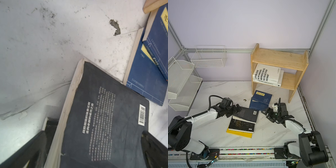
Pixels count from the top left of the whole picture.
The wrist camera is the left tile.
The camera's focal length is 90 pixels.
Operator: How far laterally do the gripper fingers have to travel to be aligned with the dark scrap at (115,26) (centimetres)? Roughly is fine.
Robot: right: 5 centimetres
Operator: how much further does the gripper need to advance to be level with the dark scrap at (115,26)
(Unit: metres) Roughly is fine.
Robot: 0.15 metres
